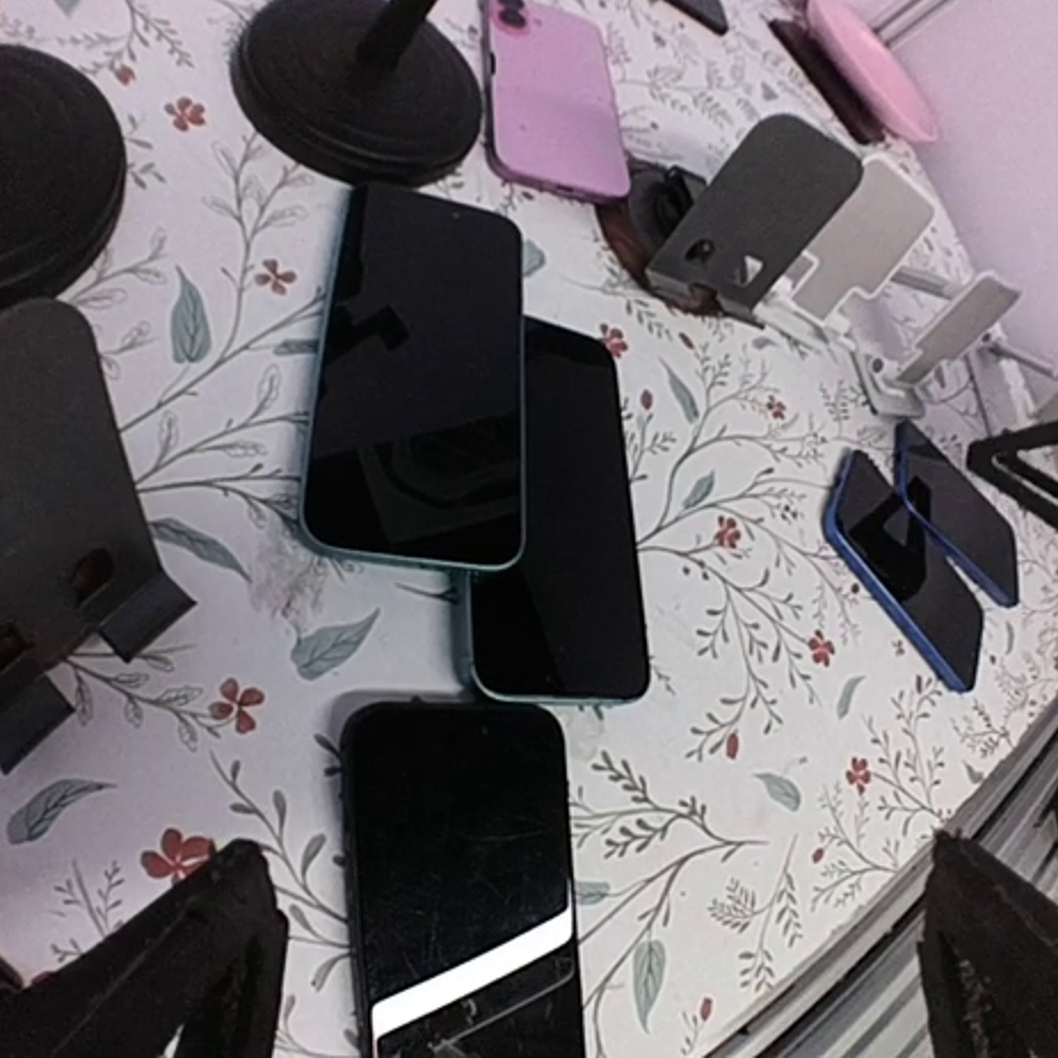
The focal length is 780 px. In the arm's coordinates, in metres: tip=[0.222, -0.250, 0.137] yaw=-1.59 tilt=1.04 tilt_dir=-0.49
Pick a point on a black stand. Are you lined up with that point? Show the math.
Black stand: pixel (343, 76)
Spot straight below the gripper: (306, 849)
Gap right in the picture ≈ -0.041 m (measured in the arm's xy plane; from this camera angle, the point appears right of the landing spot)
Gap up in the picture ≈ 0.269 m
Picture right, in the arm's axes = (cos(yaw), sin(yaw)) = (cos(-1.59), sin(-1.59)) = (-0.019, -1.000)
Picture up, in the arm's axes = (-sin(yaw), cos(yaw)) = (1.000, -0.019)
Move = gap right * picture right + gap up * picture up = -0.041 * (-0.019, -1.000) + 0.269 * (1.000, -0.019) = (0.270, 0.036) m
New position = tip + move = (0.222, -0.250) + (0.270, 0.036) = (0.492, -0.214) m
Length of the move = sqrt(0.270^2 + 0.036^2) = 0.272 m
Lined up (within 0.02 m)? 0.272 >= 0.02, so no
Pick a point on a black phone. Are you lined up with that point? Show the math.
Black phone: pixel (455, 794)
Spot straight below the gripper: (306, 849)
Gap right in the picture ≈ 0.041 m
Gap up in the picture ≈ 0.019 m
Picture right, in the arm's axes = (cos(yaw), sin(yaw)) = (cos(-1.59), sin(-1.59)) = (-0.019, -1.000)
Picture up, in the arm's axes = (-sin(yaw), cos(yaw)) = (1.000, -0.019)
Move = gap right * picture right + gap up * picture up = 0.041 * (-0.019, -1.000) + 0.019 * (1.000, -0.019) = (0.018, -0.041) m
New position = tip + move = (0.222, -0.250) + (0.018, -0.041) = (0.240, -0.291) m
Length of the move = sqrt(0.018^2 + (-0.041)^2) = 0.045 m
Lined up (within 0.02 m)? 0.045 >= 0.02, so no
